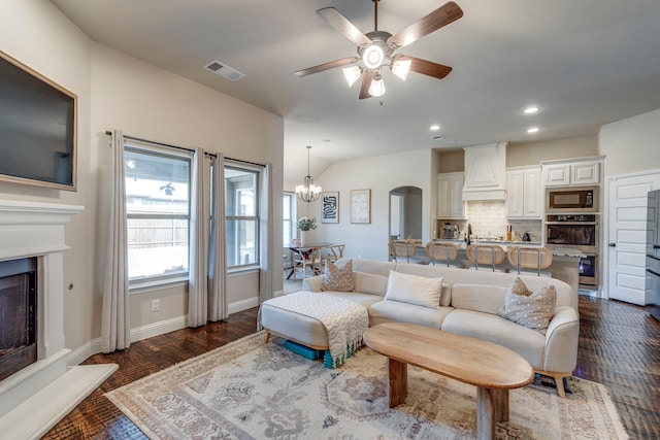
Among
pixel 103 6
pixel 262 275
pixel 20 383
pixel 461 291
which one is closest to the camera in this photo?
pixel 20 383

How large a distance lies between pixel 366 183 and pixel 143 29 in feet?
19.3

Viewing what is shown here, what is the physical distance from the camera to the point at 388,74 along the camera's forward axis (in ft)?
11.2

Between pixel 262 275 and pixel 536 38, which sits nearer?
pixel 536 38

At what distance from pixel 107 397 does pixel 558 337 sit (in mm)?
3477

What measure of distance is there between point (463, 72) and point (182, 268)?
4.16 m

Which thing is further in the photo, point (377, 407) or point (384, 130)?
point (384, 130)

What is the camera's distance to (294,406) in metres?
2.12

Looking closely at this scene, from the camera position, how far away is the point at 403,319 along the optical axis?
3057 millimetres

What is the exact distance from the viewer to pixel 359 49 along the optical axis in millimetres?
2174

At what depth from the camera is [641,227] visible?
15.4 ft

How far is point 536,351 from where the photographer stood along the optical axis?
2344 millimetres

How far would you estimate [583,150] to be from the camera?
5.83m

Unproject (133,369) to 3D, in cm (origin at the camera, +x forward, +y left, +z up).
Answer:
(263, 177, -135)

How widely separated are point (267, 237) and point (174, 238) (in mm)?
1281

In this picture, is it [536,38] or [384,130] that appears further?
[384,130]

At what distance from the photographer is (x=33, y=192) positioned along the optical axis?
7.36 ft

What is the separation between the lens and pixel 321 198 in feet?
28.6

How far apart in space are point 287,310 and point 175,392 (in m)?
1.11

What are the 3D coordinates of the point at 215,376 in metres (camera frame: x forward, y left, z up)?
(2.53, 0.99, -1.35)

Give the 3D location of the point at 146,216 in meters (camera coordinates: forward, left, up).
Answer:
(3.39, 2.13, 0.04)

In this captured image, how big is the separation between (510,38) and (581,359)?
3.16 metres

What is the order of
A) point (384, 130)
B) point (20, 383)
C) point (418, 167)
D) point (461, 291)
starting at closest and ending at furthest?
1. point (20, 383)
2. point (461, 291)
3. point (384, 130)
4. point (418, 167)
